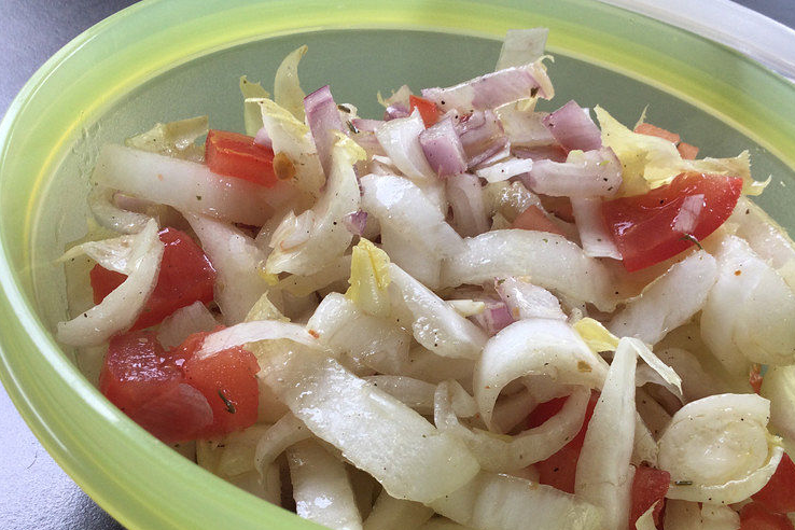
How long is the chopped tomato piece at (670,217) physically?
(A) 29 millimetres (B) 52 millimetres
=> A
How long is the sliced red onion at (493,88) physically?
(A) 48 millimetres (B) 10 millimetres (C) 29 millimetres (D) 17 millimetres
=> C
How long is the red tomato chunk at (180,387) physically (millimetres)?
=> 30 millimetres
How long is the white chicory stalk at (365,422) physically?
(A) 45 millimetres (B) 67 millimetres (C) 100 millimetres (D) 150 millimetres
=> A
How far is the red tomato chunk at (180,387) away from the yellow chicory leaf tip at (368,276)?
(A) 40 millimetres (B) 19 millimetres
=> A
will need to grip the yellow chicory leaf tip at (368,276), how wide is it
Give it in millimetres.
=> 8 millimetres
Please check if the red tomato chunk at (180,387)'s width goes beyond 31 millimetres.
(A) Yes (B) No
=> B
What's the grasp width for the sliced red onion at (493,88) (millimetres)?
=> 8 millimetres
